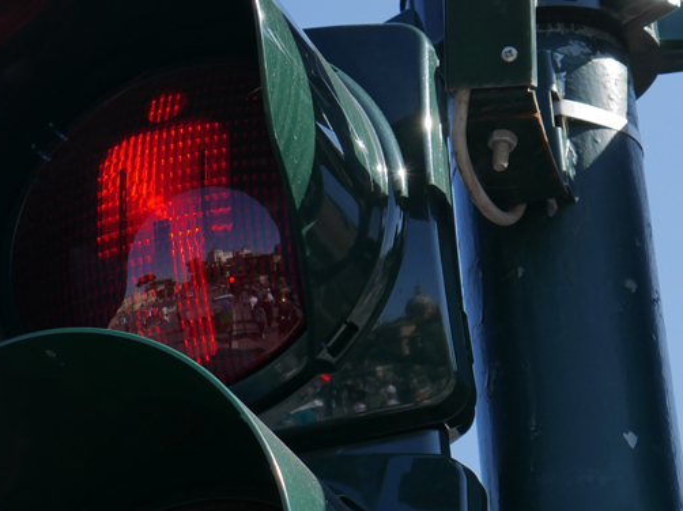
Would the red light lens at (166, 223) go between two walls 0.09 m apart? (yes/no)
no
